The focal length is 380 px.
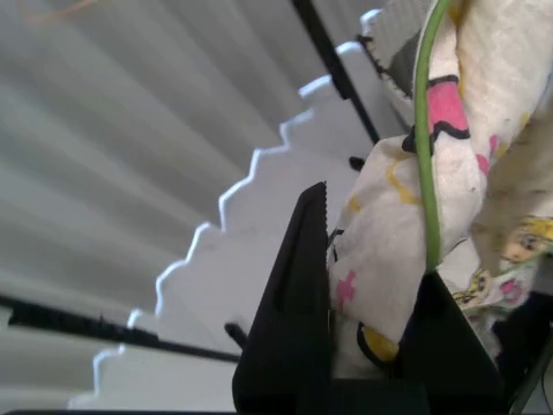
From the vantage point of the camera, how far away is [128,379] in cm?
139.4

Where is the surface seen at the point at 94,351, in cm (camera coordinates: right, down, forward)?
(-67.8, 54.2, 145.6)

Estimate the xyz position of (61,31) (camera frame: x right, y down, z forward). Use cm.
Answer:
(-53.1, -43.7, 97.7)

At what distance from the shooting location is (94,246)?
1.299m

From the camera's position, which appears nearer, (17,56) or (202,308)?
(17,56)

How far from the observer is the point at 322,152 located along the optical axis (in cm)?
142.6

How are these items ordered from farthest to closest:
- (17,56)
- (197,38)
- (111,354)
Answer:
1. (111,354)
2. (197,38)
3. (17,56)

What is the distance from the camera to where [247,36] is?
1304 mm

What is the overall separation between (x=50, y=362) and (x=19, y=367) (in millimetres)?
94

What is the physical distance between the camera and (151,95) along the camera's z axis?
3.882 ft

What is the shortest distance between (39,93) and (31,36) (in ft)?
0.442

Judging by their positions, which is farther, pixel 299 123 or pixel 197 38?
pixel 299 123

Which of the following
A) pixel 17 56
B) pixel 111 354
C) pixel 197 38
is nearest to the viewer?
pixel 17 56

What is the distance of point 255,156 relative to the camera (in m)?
1.556

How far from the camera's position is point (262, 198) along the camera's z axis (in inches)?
57.67

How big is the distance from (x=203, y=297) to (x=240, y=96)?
2.442 ft

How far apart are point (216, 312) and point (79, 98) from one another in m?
0.789

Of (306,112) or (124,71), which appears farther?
(306,112)

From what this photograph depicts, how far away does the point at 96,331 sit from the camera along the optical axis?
0.697 metres

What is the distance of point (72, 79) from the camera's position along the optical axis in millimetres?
1038

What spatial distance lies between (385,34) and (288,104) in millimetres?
573

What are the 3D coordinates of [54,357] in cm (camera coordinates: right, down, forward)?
(-76.3, 52.1, 135.6)

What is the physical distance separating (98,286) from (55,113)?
599 millimetres
